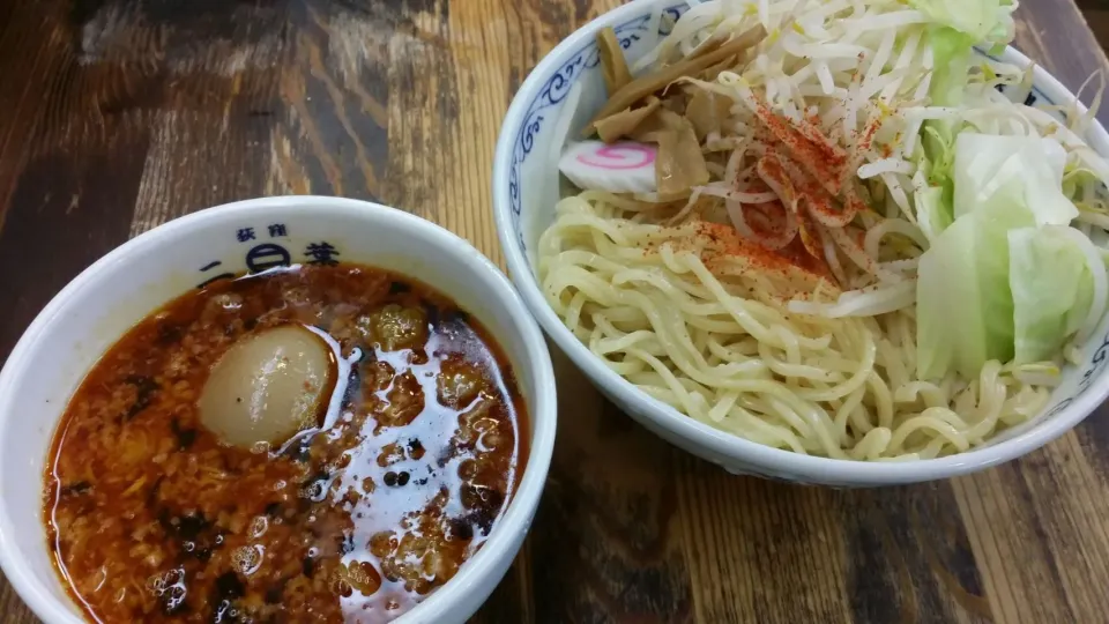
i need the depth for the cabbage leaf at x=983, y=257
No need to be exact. Approximately 358 millimeters.
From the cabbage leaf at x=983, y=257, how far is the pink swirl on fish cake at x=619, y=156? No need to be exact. Approximately 125 millimeters.
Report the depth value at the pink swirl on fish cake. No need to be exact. Approximately 408 millimeters.
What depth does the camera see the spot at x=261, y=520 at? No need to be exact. Approximately 325 millimeters.
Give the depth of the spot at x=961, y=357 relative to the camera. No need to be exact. Approximately 369 millimeters.
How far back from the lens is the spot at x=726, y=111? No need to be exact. Approximately 400 millimeters.
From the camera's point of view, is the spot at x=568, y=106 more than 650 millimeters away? No.
